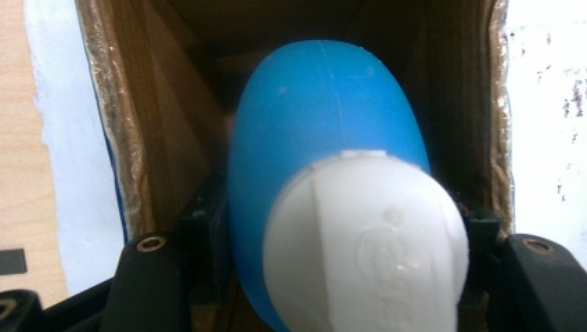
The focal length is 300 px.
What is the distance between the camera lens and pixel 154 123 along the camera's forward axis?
8.8 cm

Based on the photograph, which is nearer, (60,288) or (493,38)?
(493,38)

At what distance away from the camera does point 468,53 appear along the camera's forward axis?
0.08 metres

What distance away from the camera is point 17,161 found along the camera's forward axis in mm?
236

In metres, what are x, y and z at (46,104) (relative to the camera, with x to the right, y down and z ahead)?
(-0.191, -0.048, 0.230)

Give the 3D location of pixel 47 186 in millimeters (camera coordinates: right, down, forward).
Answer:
(-197, 16, 239)

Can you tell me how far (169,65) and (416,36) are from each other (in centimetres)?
9.0

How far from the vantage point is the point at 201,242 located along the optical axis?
2.72 inches

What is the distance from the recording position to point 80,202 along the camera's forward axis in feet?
0.78

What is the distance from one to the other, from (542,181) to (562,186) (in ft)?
0.07

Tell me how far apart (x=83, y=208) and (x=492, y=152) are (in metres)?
0.28

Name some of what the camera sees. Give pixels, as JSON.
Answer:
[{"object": "blue bottle", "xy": [326, 125]}]

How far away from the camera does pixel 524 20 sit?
24.0cm

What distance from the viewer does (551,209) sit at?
25.9 cm

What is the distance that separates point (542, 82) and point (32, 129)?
1.355 feet

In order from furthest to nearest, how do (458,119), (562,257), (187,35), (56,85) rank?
(56,85), (187,35), (458,119), (562,257)

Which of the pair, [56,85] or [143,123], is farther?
[56,85]

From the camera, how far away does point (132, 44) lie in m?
0.08
